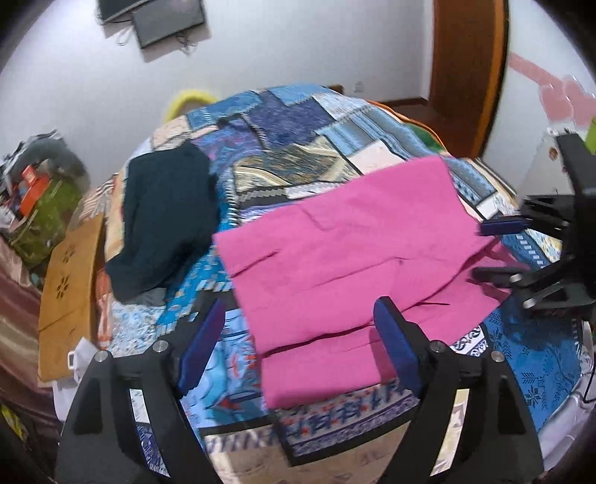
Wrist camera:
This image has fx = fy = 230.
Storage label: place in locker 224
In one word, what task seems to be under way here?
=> Folding
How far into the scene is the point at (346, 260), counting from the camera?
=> I'd estimate 7.7 in.
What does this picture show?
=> Black gripper fingers are over a bed with a patchwork-patterned cover, where a pink cloth item and a dark folded one are lying.
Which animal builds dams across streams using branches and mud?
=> A beaver
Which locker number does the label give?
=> Locker 224
